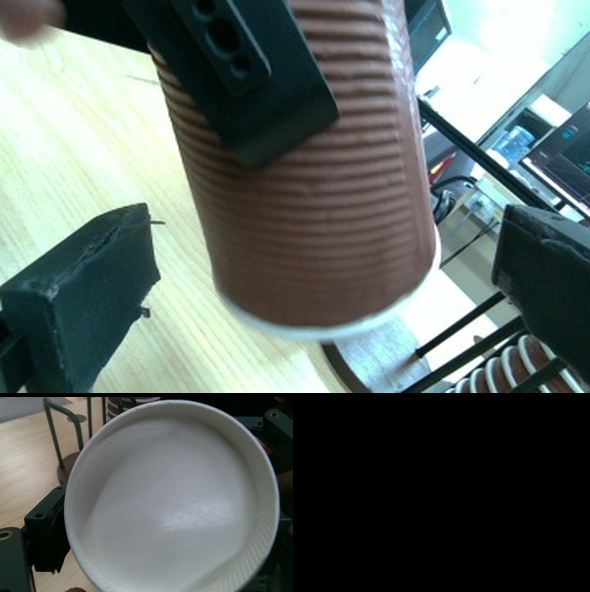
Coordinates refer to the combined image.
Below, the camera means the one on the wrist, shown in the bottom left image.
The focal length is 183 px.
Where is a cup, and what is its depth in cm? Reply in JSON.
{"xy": [171, 500], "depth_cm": 8.1}
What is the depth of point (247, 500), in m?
0.076
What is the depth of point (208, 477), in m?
0.080
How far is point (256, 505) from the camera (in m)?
0.075
